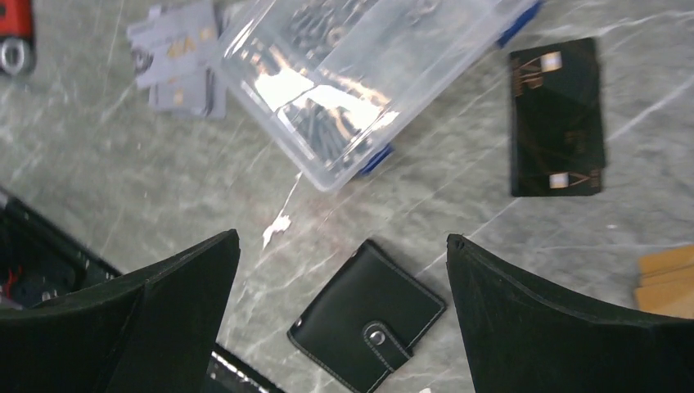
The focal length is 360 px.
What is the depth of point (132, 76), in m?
0.32
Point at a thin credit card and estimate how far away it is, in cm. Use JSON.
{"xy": [174, 38], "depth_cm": 29.3}
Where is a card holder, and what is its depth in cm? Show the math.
Position in the image: (360, 327)
Edge pixels: (325, 286), (410, 358)
Apparent span = √((410 - 325)² + (358 - 286)²) = 111 px
True span ≈ 8.2 cm
Depth = focal length × true span / apparent span = 360 × 8.2 / 111 = 26.6 cm
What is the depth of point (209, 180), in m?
0.31
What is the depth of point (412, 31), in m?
0.26
